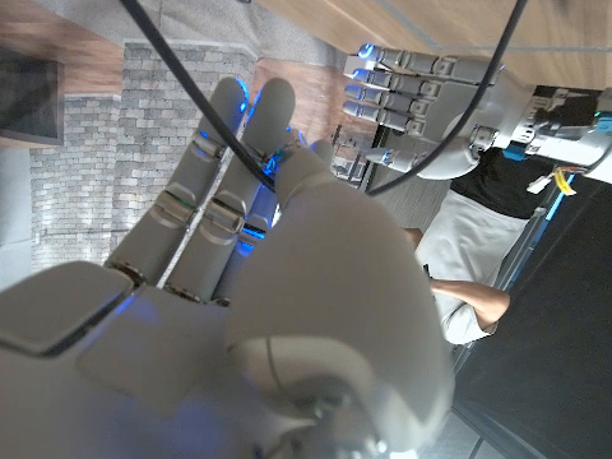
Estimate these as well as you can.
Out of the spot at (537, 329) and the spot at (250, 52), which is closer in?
the spot at (250, 52)

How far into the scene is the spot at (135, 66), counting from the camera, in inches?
19.3 inches

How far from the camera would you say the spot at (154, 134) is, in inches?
22.1 inches

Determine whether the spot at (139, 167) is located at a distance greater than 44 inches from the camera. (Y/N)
N

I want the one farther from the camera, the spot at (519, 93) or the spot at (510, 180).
the spot at (510, 180)

